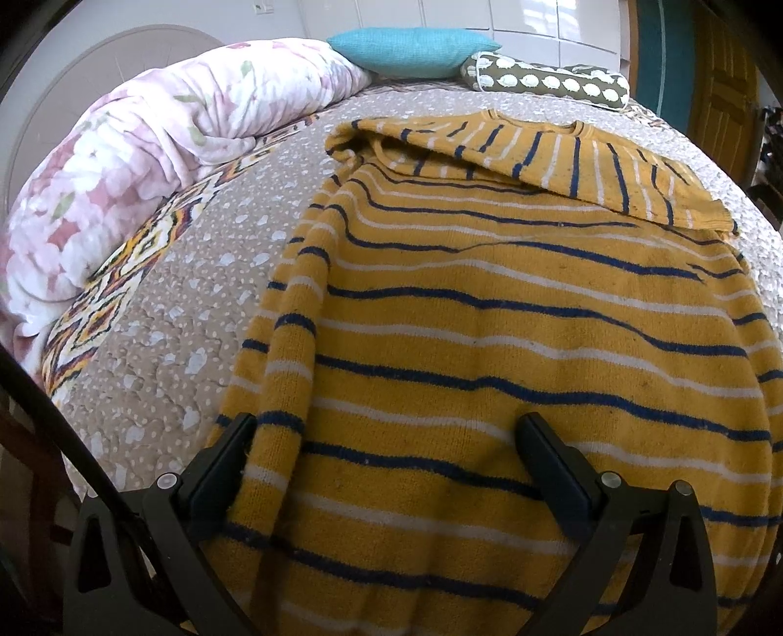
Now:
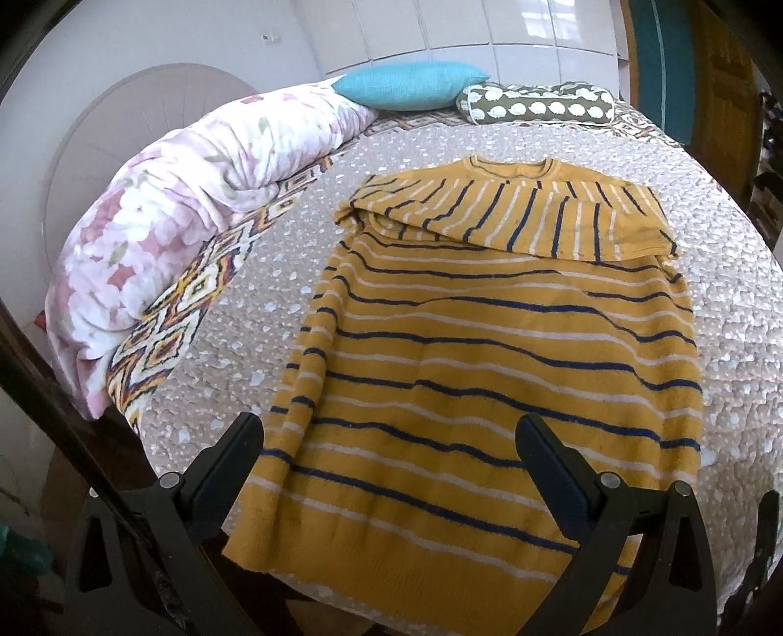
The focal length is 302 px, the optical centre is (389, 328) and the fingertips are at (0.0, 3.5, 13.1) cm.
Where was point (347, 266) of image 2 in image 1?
[346, 195]
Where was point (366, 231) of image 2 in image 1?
[370, 163]
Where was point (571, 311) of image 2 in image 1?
[674, 276]
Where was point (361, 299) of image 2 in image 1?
[365, 243]
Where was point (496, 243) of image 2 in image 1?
[556, 185]
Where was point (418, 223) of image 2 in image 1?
[449, 149]
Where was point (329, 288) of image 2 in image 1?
[318, 222]
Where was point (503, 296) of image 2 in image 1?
[588, 247]
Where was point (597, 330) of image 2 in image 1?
[705, 303]
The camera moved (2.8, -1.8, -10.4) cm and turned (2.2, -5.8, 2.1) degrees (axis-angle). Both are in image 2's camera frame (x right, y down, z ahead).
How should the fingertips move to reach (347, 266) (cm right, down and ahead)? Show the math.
In image 1: (346, 195)
Lens distortion: too large to triangulate
Estimated depth ≈ 29.1 cm
Right of the camera ≈ -4.2 cm
Down from the camera ≈ -6.1 cm
From the fingertips = (right, down, depth) − fingertips = (-4.2, -6.1, 29.1) − (0.0, 3.5, 13.1) = (-4.2, -9.6, 16.0) cm
Would closing now pinch that exact spot? no
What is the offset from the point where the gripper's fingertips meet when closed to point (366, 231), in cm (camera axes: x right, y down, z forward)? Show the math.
In image 1: (370, 163)
Lens distortion: too large to triangulate
Estimated depth ≈ 33.7 cm
Right of the camera ≈ -2.6 cm
Down from the camera ≈ -11.3 cm
From the fingertips = (right, down, depth) − fingertips = (-2.6, -11.3, 33.7) − (0.0, 3.5, 13.1) = (-2.6, -14.8, 20.6) cm
Would closing now pinch that exact spot? no
